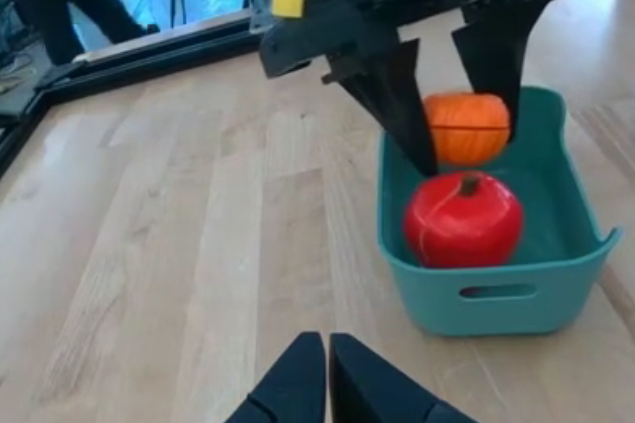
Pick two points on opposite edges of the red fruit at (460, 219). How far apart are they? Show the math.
Real size: about 5.6 cm
Opposite edges: (404, 219), (522, 219)
Size in pixels = 522 - 404 = 118 px
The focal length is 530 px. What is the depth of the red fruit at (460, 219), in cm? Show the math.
Depth = focal length * real size / size in pixels = 530 * 5.6 / 118 = 25.2 cm
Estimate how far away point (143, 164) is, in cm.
48.6
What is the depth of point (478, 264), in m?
0.256
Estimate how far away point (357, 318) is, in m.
0.292
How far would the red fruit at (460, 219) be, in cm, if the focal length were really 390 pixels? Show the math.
Depth = focal length * real size / size in pixels = 390 * 5.6 / 118 = 18.5 cm
